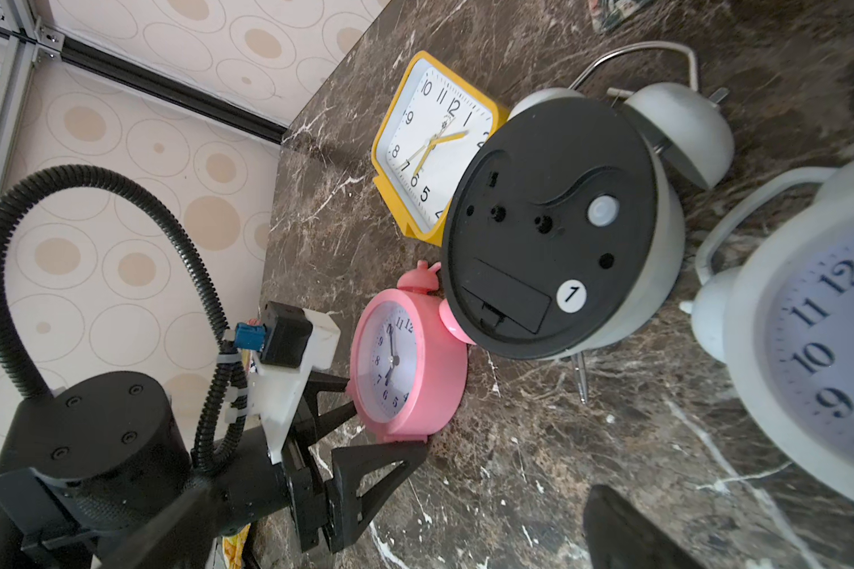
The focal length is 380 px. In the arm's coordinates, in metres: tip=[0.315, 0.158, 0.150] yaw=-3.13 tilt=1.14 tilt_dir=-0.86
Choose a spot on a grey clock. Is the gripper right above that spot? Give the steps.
Grey clock: pixel (555, 230)
Spot straight below the gripper: (653, 472)
Error right in the image ≈ -0.002 m
Error up in the image ≈ 0.097 m
Image right, in the arm's axes = (cos(yaw), sin(yaw)) = (cos(-3.13), sin(-3.13)) = (-1.000, -0.012)
Image up, in the arm's axes = (-sin(yaw), cos(yaw)) = (0.012, -1.000)
Move = error right × image right + error up × image up = -0.002 × (-1.000, -0.012) + 0.097 × (0.012, -1.000) = (0.003, -0.097) m
Target = tip + move = (0.315, 0.158) + (0.003, -0.097) = (0.318, 0.061) m
Length of the move = √(0.003² + (-0.097)²) = 0.097 m
Lined up (within 0.02 m)? 0.097 ≥ 0.02, so no
